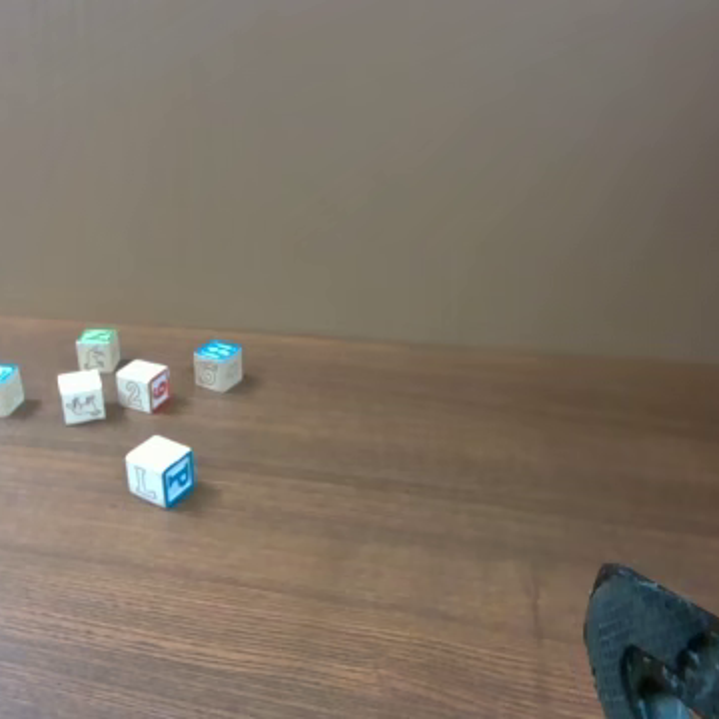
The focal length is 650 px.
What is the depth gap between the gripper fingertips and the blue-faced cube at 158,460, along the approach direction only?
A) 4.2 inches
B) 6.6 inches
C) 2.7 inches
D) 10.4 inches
D
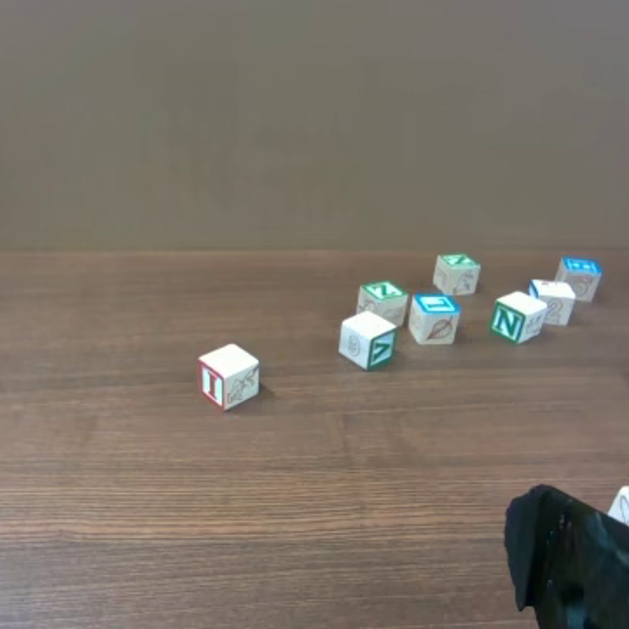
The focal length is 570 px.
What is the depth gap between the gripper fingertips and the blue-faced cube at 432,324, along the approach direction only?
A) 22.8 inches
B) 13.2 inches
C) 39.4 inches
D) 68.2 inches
B
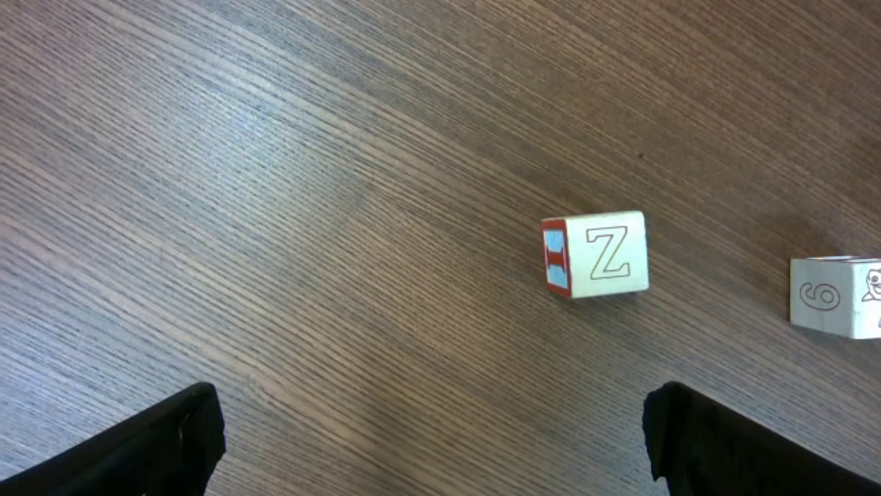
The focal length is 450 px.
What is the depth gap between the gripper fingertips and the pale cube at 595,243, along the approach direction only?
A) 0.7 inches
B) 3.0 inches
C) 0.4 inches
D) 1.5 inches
B
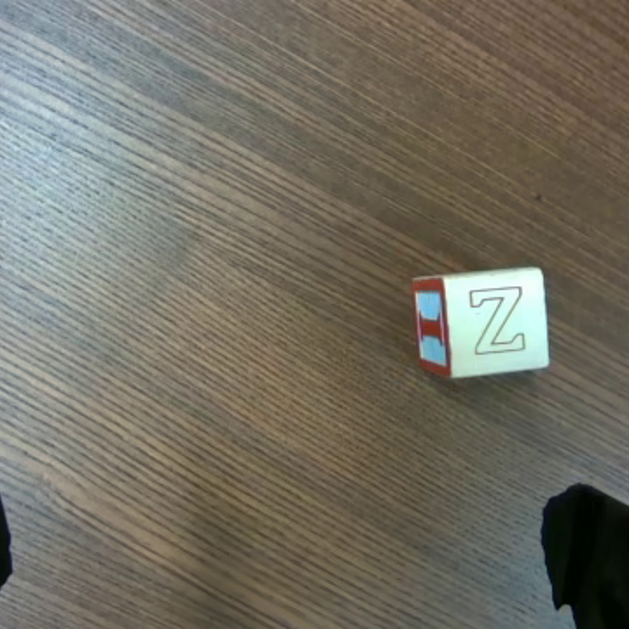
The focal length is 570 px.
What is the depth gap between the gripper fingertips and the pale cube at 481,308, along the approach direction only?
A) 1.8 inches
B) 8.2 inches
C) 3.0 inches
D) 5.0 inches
C
